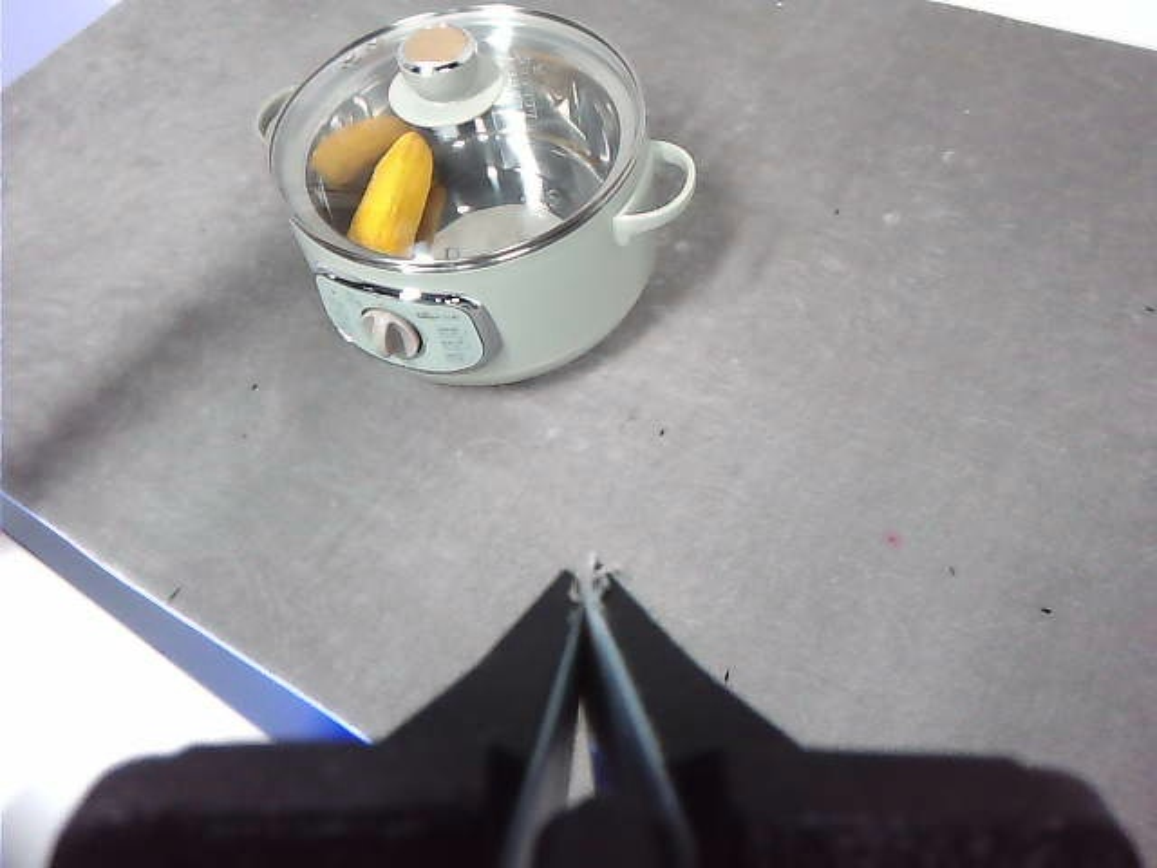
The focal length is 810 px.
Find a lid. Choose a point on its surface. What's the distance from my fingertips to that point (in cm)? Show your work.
Where the fingertips would meet: pixel (592, 588), depth: about 13.4 cm
Lid: pixel (525, 111), depth: about 57.3 cm
Ahead = object depth - fingertip depth = 57.3 - 13.4 = 43.9 cm
Right of the fingertips: about -4.7 cm
Down from the fingertips: about -25.0 cm
Total distance = sqrt(ahead^2 + right^2 + down^2) = sqrt(43.9^2 + (-4.7)^2 + (-25.0)^2) = 50.7 cm
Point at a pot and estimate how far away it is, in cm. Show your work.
Position in the image: (545, 299)
Opposite edges: (320, 297), (639, 84)
Apparent size = sqrt((639 - 320)^2 + (297 - 84)^2) = 384 px
Real size: about 23.9 cm
Depth = focal length * real size / apparent size = 810 * 23.9 / 384 = 50.4 cm
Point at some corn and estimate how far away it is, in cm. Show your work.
Position in the image: (395, 194)
Opposite edges: (370, 181), (428, 206)
Apparent size = sqrt((428 - 370)^2 + (206 - 181)^2) = 63 px
Real size: about 4.2 cm
Depth = focal length * real size / apparent size = 810 * 4.2 / 63 = 54.0 cm
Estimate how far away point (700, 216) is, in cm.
64.0
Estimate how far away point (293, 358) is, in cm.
60.0
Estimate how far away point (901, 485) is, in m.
0.513
